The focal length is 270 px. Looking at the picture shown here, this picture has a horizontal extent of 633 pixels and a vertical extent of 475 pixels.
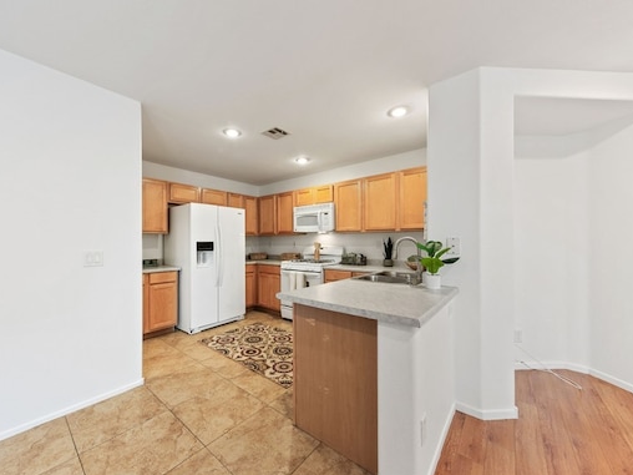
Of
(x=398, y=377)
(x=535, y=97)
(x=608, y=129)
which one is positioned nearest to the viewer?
(x=398, y=377)

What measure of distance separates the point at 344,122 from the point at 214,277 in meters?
2.61

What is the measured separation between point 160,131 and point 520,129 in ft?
11.6

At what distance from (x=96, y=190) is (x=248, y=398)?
6.55 ft

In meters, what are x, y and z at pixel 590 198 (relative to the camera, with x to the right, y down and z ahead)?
(2.42, -0.34, 2.70)

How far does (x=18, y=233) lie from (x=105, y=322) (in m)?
0.84

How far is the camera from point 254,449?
153 centimetres

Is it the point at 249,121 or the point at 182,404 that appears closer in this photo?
the point at 182,404

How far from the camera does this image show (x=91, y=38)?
1.54 m

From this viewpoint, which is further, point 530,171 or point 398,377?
point 530,171

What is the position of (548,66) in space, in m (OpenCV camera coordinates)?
(1.58, -1.18, 2.09)

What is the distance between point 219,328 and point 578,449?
11.5ft

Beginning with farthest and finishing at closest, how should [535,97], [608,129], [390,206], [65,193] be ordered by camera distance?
[390,206] > [608,129] > [535,97] > [65,193]

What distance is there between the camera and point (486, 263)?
2.01 meters

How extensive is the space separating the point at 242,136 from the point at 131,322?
7.22 feet

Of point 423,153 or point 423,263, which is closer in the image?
point 423,263

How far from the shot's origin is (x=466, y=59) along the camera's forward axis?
1.95 metres

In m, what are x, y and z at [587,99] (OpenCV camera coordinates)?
(1.90, -0.98, 2.17)

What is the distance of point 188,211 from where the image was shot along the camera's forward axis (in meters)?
3.50

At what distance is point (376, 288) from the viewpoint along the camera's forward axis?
6.26 feet

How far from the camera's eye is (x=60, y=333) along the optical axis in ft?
5.72

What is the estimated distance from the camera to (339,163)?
4264mm

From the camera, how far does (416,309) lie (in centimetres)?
134
